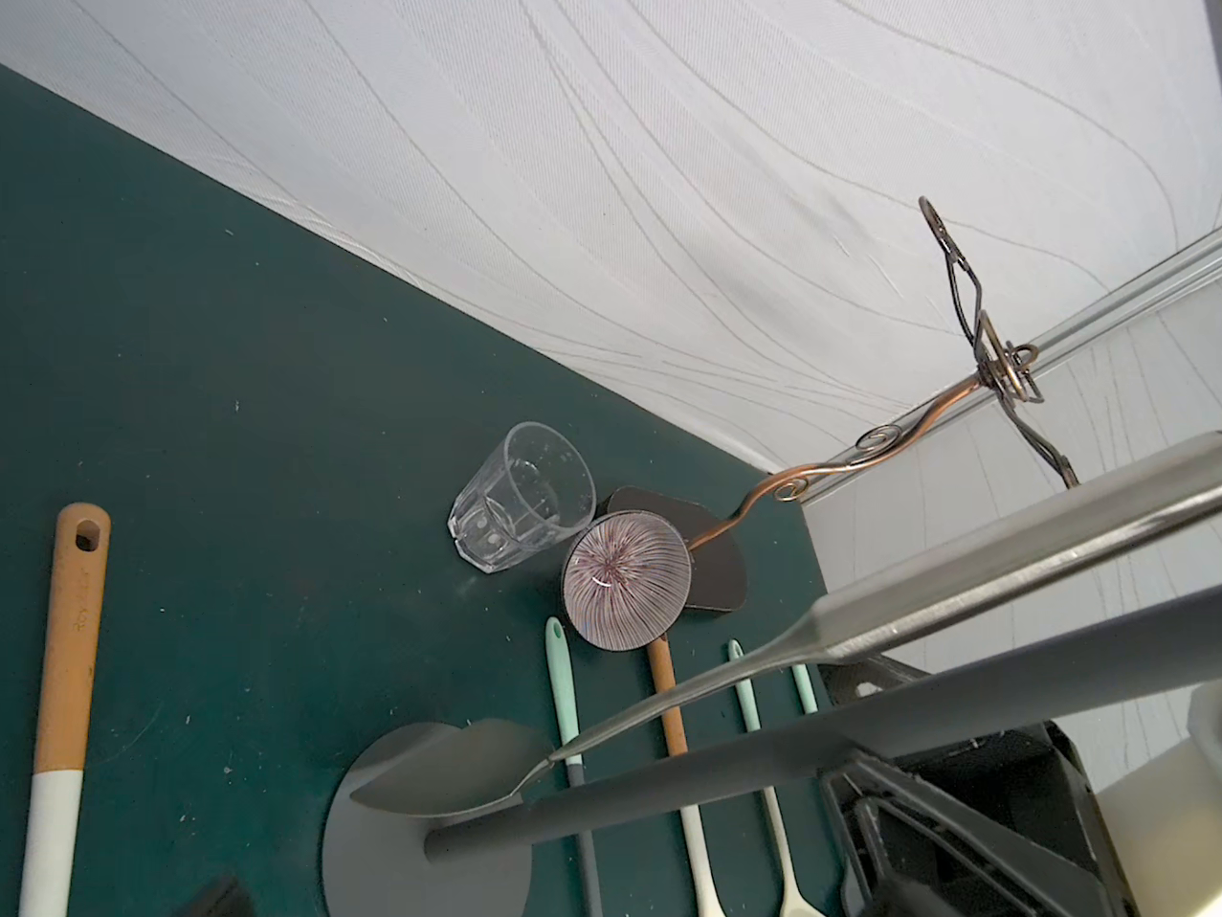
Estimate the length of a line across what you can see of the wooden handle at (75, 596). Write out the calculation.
True span ~ 12.0 cm
Opposite edges: (56, 770), (86, 503)
Apparent span = sqrt((86 - 56)**2 + (770 - 503)**2) = 269 px
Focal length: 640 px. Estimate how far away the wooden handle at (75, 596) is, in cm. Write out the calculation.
Distance from the camera = focal length * true span / apparent span = 640 * 12.0 / 269 = 28.6 cm
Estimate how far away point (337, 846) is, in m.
0.347
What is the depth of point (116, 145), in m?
0.434
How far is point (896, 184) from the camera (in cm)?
57.3
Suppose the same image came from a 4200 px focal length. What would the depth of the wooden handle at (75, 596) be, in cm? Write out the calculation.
Distance from the camera = focal length * true span / apparent span = 4200 * 12.0 / 269 = 187.4 cm
